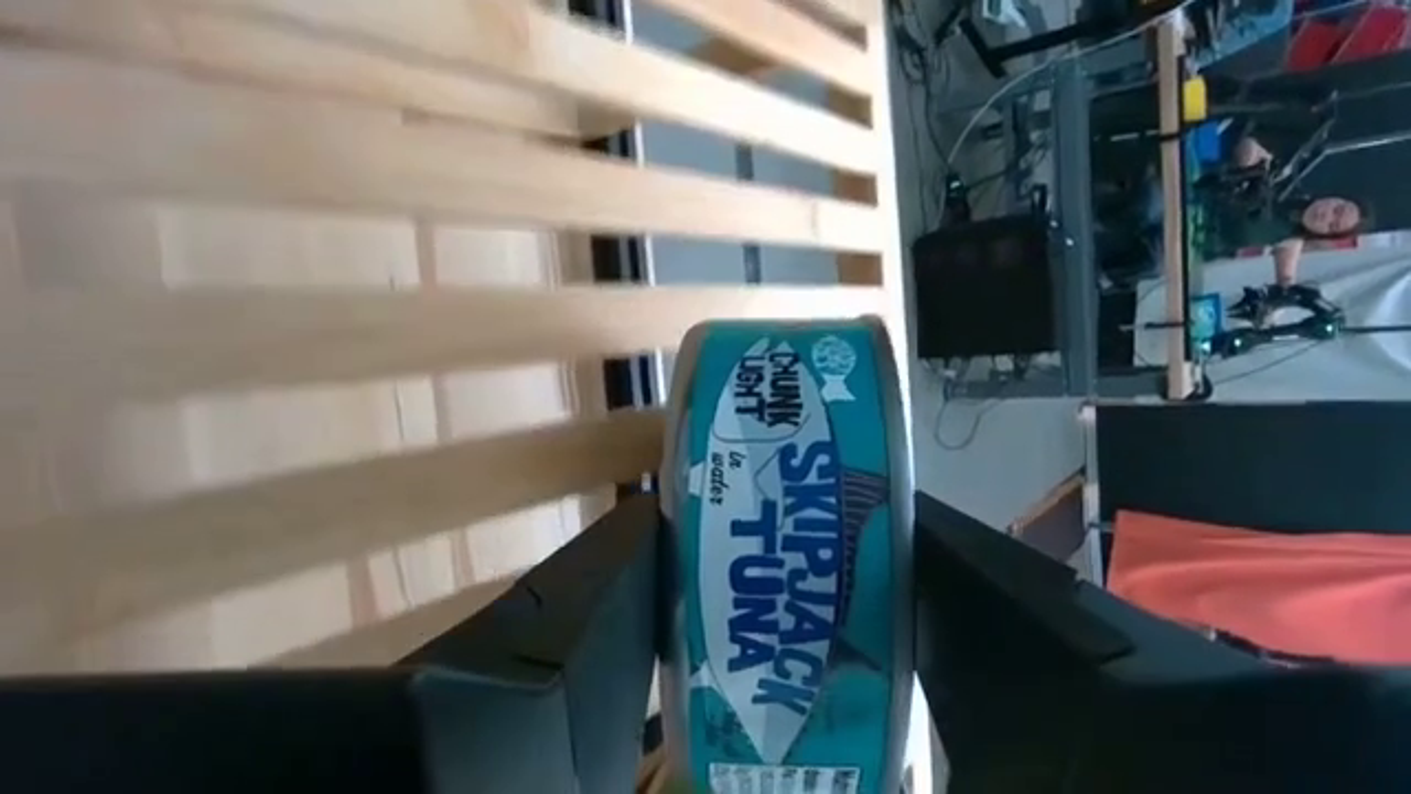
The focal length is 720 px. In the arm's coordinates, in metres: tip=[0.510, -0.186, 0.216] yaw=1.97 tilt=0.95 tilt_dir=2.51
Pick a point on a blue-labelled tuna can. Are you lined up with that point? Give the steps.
Blue-labelled tuna can: at (785, 576)
Going straight down, the gripper lands at: (576, 504)
Offset right in the picture: about -0.013 m, after correcting for the viewing angle (in raw pixels, the point is right of the landing spot)
Offset up in the picture: about -0.006 m
Picture right, in the arm's axes = (cos(yaw), sin(yaw)) = (cos(1.97), sin(1.97)) = (-0.389, 0.921)
Picture up, in the arm's axes = (-sin(yaw), cos(yaw)) = (-0.921, -0.389)
Move = offset right * picture right + offset up * picture up = -0.013 * (-0.389, 0.921) + (-0.006) * (-0.921, -0.389) = (0.011, -0.010) m
Goal = tip + move = (0.510, -0.186) + (0.011, -0.010) = (0.521, -0.196) m
Length of the move = sqrt(0.011^2 + (-0.010)^2) = 0.015 m
Lined up (within 0.02 m)? 0.015 < 0.02, so yes
